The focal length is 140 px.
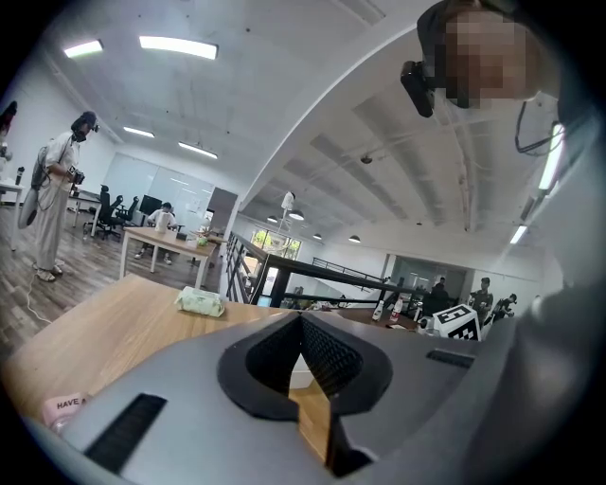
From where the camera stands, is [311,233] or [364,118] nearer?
[364,118]

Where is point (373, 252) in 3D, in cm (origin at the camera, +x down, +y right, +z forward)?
(39.4, 286.5, 531.2)

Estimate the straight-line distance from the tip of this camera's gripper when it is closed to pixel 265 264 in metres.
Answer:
0.750

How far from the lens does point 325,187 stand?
4489 millimetres

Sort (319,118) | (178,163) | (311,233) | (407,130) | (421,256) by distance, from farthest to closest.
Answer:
(311,233) > (421,256) > (178,163) > (407,130) > (319,118)

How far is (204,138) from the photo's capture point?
3.474 m

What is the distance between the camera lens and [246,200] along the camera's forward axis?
421.6cm

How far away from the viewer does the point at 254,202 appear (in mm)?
5795

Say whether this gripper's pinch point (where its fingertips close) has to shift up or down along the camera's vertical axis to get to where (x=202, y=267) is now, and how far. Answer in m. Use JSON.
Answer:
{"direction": "down", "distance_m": 0.208}

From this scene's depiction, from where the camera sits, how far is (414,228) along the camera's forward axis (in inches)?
181.04

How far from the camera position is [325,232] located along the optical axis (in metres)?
6.458

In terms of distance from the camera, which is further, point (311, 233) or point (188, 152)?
point (311, 233)

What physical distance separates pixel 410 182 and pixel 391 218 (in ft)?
7.697

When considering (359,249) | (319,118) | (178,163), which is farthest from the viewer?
(359,249)

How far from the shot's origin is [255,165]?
4.659 meters

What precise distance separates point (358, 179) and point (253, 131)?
3.084 meters

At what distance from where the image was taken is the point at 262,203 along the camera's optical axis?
5961 mm

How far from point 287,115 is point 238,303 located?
11.148 feet

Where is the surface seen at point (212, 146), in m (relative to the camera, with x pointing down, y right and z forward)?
(-3.253, -2.988, 3.839)

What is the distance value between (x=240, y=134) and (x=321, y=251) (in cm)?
523.8

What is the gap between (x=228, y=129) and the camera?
3069mm

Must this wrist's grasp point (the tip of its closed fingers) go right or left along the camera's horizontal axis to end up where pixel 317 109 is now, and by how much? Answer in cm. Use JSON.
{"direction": "right", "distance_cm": 11.9}

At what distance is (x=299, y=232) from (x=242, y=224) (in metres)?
2.543

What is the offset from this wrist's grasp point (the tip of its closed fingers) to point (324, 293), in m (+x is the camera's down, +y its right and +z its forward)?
(1.949, 0.903, 5.320)

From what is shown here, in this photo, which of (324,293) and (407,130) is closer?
(407,130)

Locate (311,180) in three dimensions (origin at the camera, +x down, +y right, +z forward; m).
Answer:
(-1.974, 0.342, 4.321)

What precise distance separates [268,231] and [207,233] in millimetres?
3757
